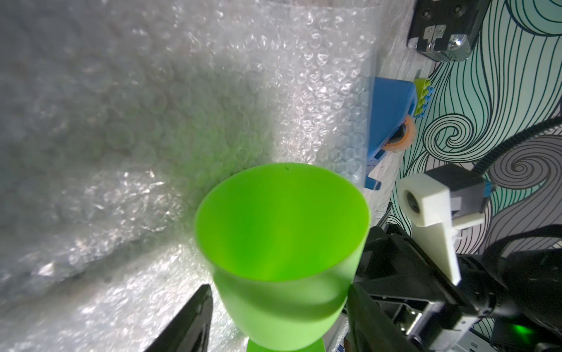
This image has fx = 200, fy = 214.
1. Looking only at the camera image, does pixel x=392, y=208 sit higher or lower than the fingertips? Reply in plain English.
Pixel x=392, y=208 is higher in the camera image.
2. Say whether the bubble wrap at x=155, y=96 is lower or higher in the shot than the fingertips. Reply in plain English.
The bubble wrap at x=155, y=96 is higher in the shot.
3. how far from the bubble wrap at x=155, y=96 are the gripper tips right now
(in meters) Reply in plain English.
It measures 0.098 m.
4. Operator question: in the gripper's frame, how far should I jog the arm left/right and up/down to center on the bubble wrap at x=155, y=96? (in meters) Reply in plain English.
Move 0.050 m left and 0.080 m up.
